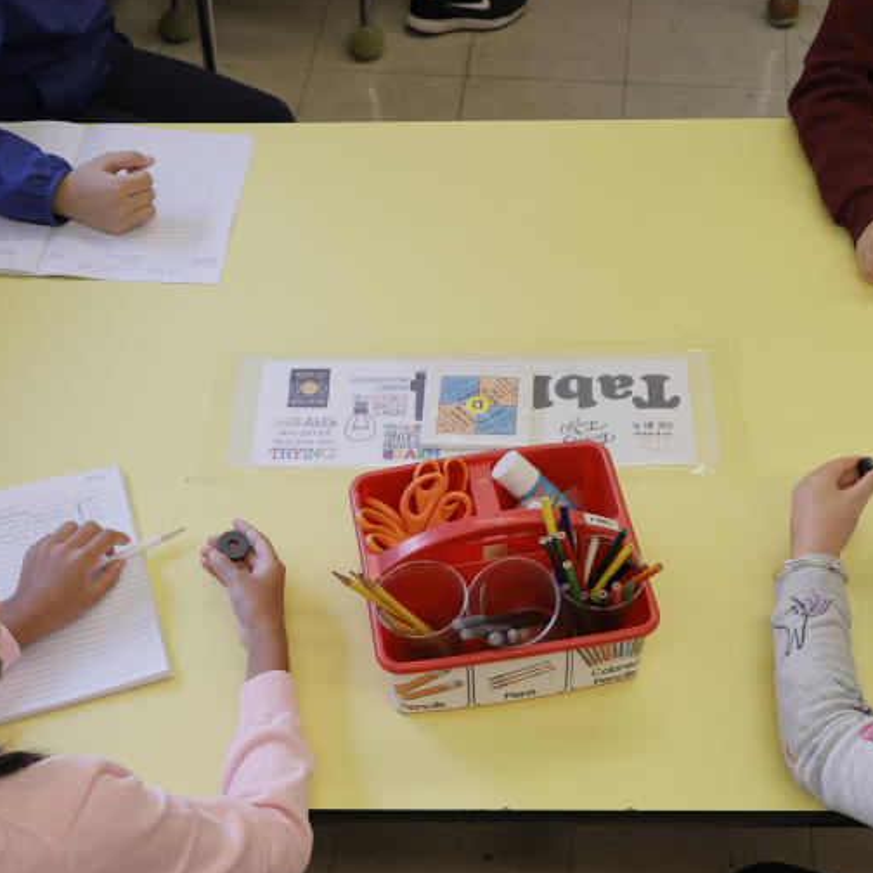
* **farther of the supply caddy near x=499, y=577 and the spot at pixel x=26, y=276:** the spot at pixel x=26, y=276
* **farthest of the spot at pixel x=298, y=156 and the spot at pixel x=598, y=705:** the spot at pixel x=298, y=156
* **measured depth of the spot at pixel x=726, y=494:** 4.4 ft
